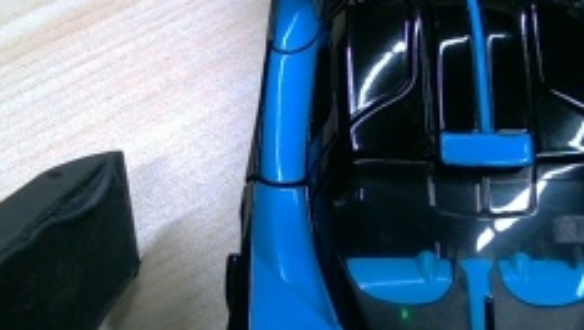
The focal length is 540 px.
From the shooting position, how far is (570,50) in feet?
0.24

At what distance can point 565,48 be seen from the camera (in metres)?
0.07

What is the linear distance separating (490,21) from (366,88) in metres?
0.02

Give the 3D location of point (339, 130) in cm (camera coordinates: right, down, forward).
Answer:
(0.7, -0.5, 7.6)

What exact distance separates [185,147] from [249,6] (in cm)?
3.7

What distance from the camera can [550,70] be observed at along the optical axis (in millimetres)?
73

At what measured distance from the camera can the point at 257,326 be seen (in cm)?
7.1

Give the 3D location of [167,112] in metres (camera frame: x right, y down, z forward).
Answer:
(-0.026, -0.011, 0.116)

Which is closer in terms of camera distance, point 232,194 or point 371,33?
point 371,33

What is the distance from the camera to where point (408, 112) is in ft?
0.24

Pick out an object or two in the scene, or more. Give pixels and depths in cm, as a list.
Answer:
- car (468, 157): 6.8 cm

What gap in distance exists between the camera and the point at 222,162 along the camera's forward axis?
0.362ft

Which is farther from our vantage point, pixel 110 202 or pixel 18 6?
pixel 18 6

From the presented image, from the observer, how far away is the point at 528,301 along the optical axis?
0.227ft

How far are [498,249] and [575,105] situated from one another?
0.02 m

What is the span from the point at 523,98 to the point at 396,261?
0.03 meters

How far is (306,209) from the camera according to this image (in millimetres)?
78
